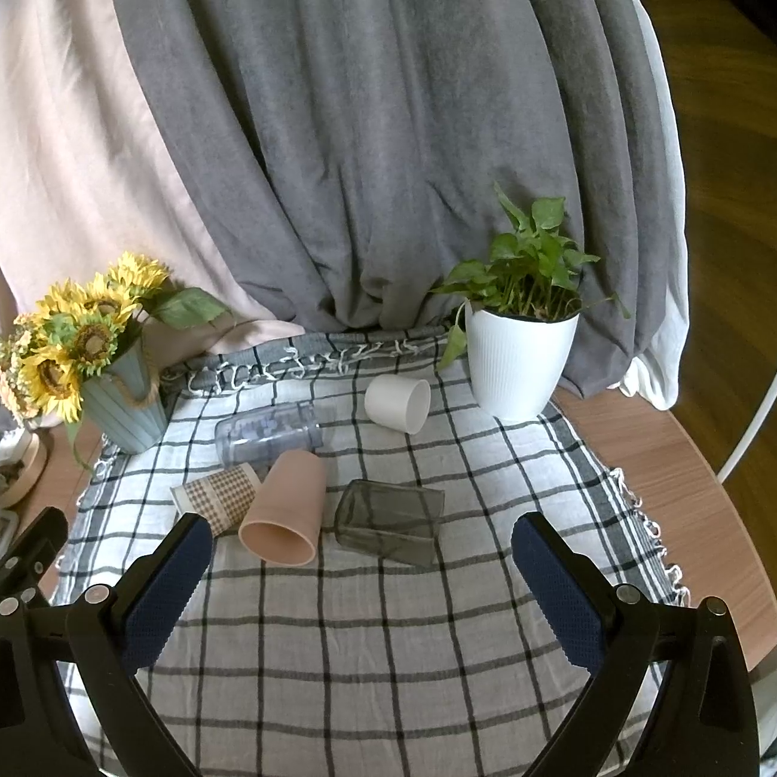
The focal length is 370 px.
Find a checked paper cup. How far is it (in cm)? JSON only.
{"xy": [216, 499], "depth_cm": 34.7}
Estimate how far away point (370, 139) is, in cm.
33.4
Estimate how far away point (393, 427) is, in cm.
44.8
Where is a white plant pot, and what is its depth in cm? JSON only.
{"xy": [520, 365], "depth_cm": 38.4}
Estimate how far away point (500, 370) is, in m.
0.403
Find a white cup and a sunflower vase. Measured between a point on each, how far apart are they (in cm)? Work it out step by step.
White cup: pixel (399, 402), depth ≈ 42.2 cm
Sunflower vase: pixel (126, 413), depth ≈ 43.7 cm
Gap across the image ≈ 37.0 cm
Depth gap = 43.7 - 42.2 = 1.5 cm
Straight-line distance = √(gap across the image² + depth gap²) = √(37.0² + 1.5²) = 37.0 cm
